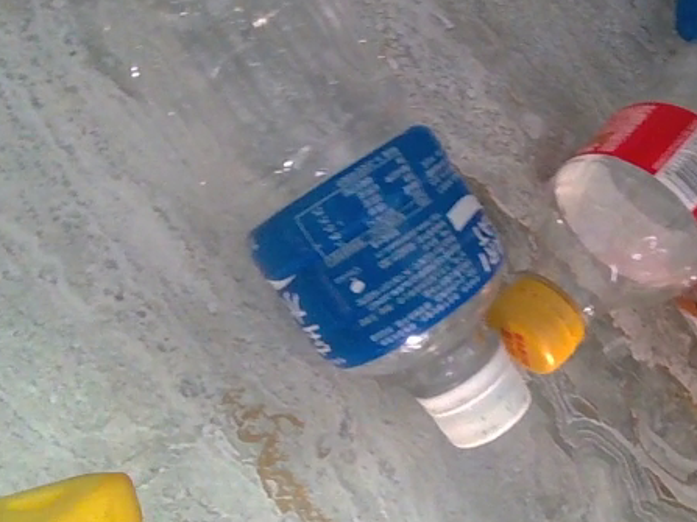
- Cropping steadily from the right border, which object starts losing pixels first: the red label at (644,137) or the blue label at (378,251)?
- the red label
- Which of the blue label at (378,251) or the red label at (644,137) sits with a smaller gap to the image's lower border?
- the blue label
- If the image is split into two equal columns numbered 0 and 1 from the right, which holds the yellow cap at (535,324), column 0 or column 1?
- column 0
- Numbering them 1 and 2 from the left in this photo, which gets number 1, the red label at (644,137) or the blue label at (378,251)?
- the blue label
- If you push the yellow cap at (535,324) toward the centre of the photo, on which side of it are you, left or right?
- right
